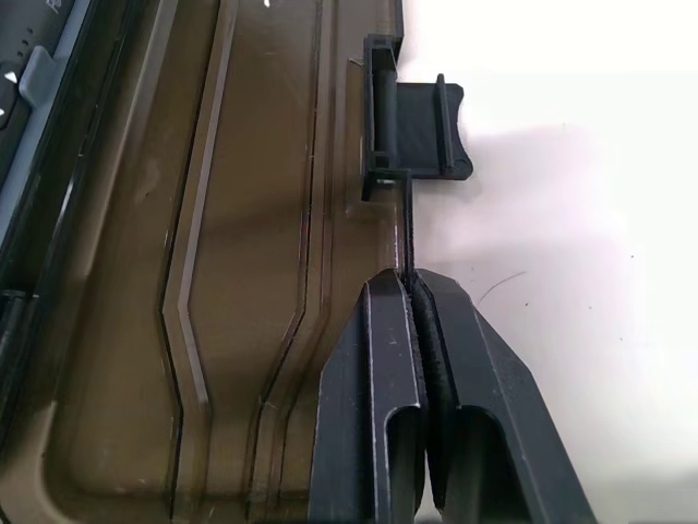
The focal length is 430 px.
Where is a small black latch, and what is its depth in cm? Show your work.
Position in the image: (410, 119)
Edges: (364, 117), (456, 119)
Size in the image = √((456 − 364)² + (119 − 117)²) = 92 px
Real size ≈ 2.5 cm
Distance from the camera = focal length × real size / size in the image = 430 × 2.5 / 92 = 11.7 cm
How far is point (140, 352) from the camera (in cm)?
9.3
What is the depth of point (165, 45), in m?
0.13
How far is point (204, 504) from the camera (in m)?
0.08
